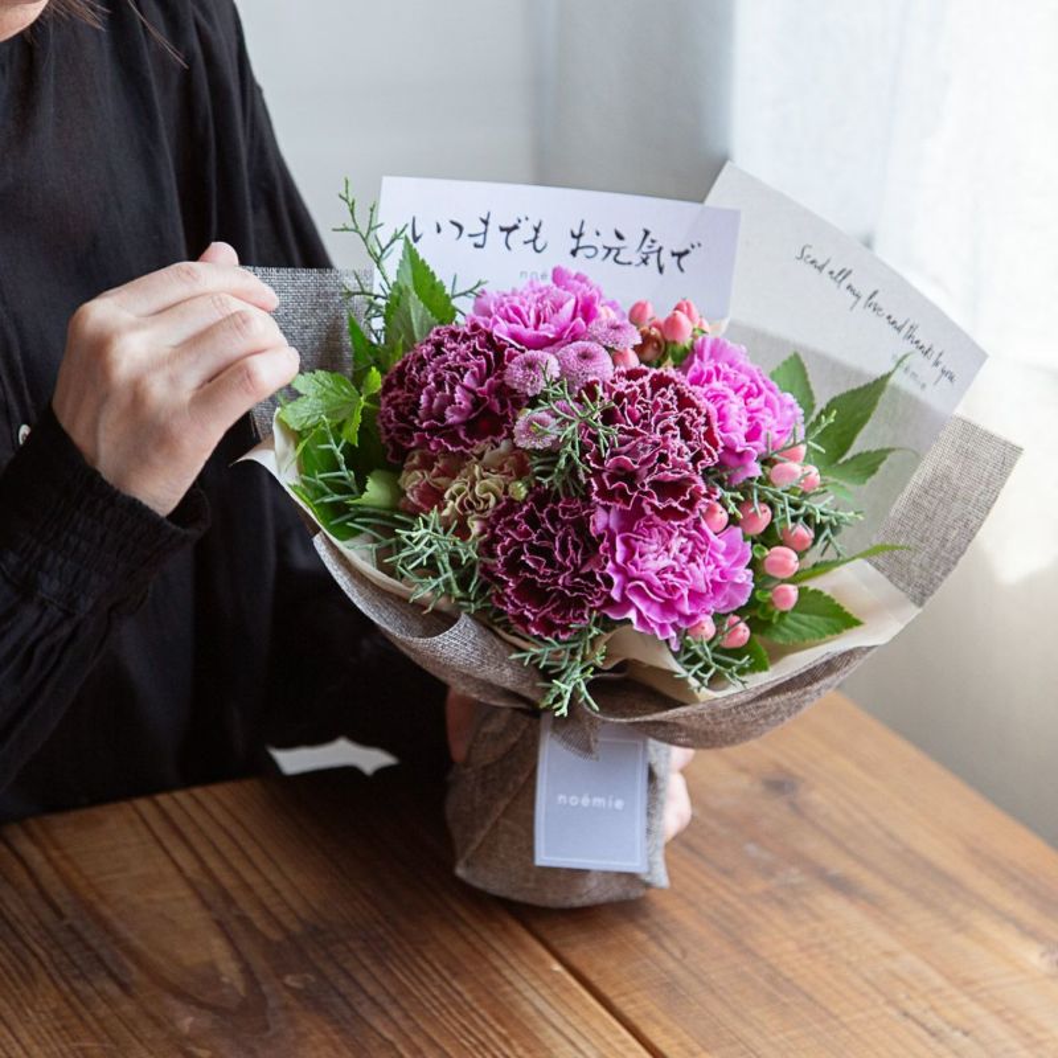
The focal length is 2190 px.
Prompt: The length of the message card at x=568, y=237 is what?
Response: 147mm

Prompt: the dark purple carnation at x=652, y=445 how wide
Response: 52mm

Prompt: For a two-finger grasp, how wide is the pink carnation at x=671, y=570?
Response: 57mm

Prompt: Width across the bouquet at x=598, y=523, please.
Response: 242mm

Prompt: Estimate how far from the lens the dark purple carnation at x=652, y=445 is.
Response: 802mm

